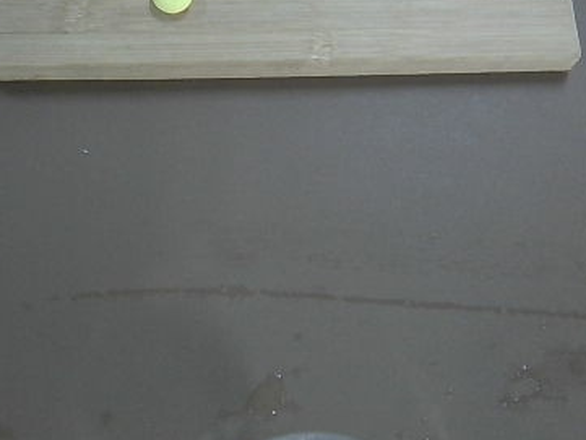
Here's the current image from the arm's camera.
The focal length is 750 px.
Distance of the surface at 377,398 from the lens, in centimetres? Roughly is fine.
roughly 37 centimetres

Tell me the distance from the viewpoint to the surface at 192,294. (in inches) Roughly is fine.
roughly 15 inches

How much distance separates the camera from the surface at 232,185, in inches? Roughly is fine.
roughly 16 inches

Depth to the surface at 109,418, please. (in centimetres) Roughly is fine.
roughly 36 centimetres

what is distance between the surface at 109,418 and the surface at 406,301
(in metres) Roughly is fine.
roughly 0.16 metres

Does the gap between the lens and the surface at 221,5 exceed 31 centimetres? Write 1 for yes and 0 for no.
1

